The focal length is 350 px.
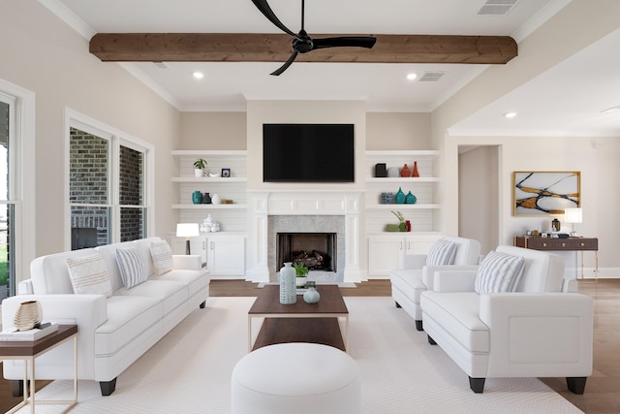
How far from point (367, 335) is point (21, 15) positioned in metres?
4.16

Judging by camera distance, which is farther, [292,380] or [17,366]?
[17,366]

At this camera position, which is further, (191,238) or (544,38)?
(191,238)

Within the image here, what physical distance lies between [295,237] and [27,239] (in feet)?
12.8

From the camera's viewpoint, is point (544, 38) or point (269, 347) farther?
point (544, 38)

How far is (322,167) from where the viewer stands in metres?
5.94

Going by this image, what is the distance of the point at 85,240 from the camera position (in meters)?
3.99

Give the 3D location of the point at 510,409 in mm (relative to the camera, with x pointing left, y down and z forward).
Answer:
(-1217, 1232, 2160)

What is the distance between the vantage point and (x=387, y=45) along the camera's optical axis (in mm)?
3904

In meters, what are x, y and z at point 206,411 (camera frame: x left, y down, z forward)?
(0.62, 1.23, 2.13)

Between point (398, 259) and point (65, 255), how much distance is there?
4.84 metres

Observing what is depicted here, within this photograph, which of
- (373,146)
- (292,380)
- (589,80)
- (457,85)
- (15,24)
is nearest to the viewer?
(292,380)

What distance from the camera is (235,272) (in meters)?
6.08

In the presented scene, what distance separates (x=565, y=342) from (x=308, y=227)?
408cm

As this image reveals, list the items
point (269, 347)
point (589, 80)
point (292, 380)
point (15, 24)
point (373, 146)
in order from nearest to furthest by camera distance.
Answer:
point (292, 380) < point (269, 347) < point (15, 24) < point (589, 80) < point (373, 146)

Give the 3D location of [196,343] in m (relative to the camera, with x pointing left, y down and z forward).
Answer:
(1.03, 1.24, 3.22)

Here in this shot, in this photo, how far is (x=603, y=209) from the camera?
624cm

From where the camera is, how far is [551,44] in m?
3.35

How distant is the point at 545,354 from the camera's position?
7.66ft

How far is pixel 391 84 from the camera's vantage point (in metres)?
5.42

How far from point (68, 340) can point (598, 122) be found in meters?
7.25

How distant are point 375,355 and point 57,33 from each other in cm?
419

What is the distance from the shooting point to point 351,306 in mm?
4441
